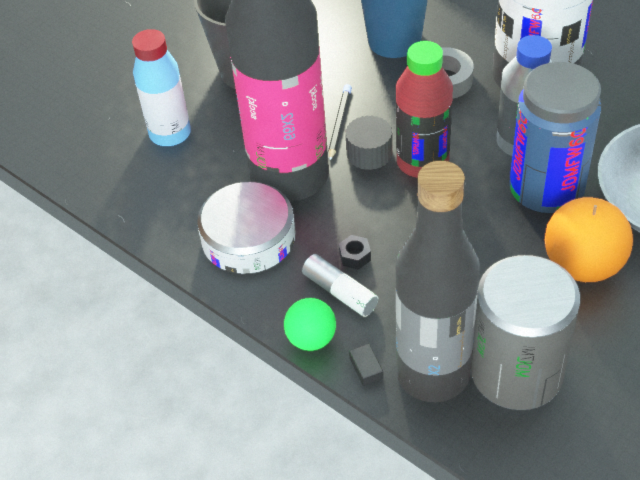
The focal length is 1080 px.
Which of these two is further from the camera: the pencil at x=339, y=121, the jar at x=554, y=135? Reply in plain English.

Of the pencil at x=339, y=121 and the jar at x=554, y=135, the one sitting further away is the pencil.

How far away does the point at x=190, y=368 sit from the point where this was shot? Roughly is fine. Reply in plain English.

The point at x=190, y=368 appears at a camera distance of 71 inches.

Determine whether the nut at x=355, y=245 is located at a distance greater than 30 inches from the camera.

yes

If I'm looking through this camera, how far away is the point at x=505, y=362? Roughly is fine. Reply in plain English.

The point at x=505, y=362 sits 31 inches from the camera.

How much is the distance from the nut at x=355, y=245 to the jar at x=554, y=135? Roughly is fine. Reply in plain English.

The direct distance between the nut at x=355, y=245 and the jar at x=554, y=135 works out to 8 inches.

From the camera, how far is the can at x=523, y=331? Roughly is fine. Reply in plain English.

The can at x=523, y=331 appears at a camera distance of 30 inches.

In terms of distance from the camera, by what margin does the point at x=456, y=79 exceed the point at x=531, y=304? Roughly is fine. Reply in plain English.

Relative to the point at x=531, y=304, the point at x=456, y=79 is further back by 11 inches.

